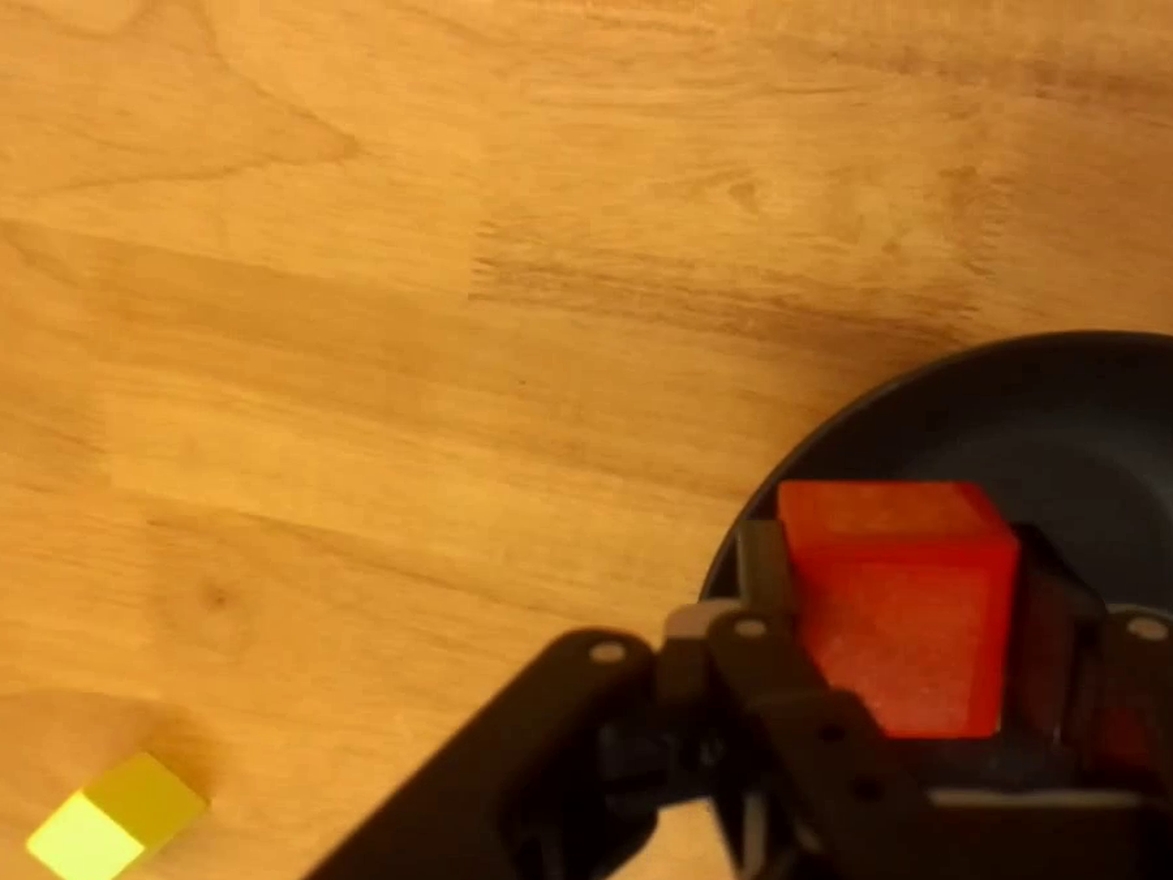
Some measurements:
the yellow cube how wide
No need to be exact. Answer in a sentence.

Side to side, the width of the yellow cube is about 29 millimetres.

